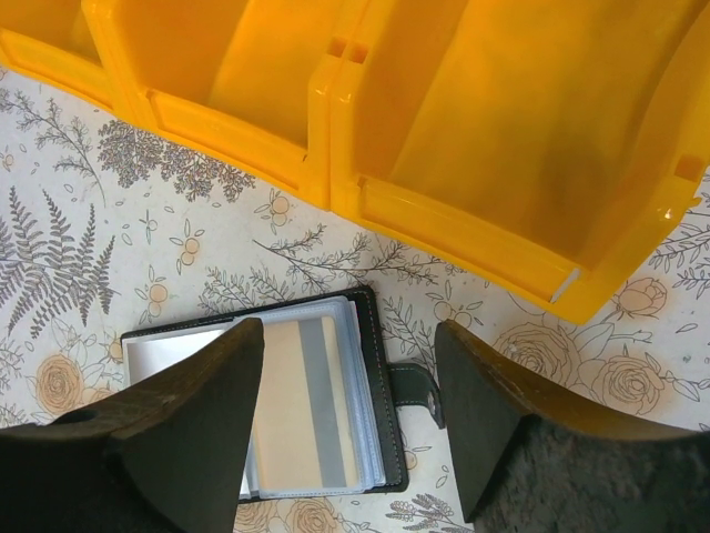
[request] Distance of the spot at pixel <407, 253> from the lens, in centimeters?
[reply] 24.6 cm
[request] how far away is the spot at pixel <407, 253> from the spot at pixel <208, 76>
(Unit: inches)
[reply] 6.1 in
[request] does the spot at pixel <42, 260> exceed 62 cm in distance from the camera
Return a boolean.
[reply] False
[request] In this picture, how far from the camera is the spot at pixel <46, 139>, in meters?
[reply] 0.322 m
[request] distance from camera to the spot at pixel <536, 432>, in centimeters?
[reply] 6.9 cm
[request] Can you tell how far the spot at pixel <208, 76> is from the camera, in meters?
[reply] 0.275 m
